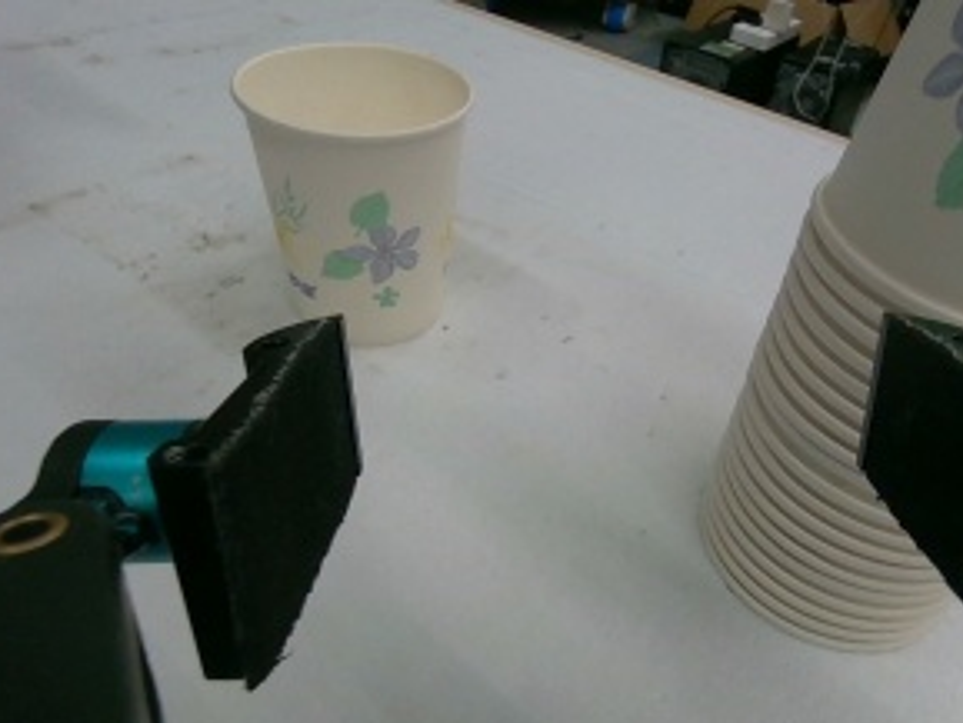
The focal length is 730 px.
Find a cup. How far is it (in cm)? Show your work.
Location: (354, 108)
Edges: (353, 44), (353, 341)
Apparent size = 341 − 44 = 297 px
True size ≈ 9.9 cm
Distance from the camera = focal length × true size ÷ apparent size = 730 × 9.9 ÷ 297 = 24.3 cm
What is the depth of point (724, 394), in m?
0.256
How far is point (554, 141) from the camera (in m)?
0.398
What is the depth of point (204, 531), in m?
0.069
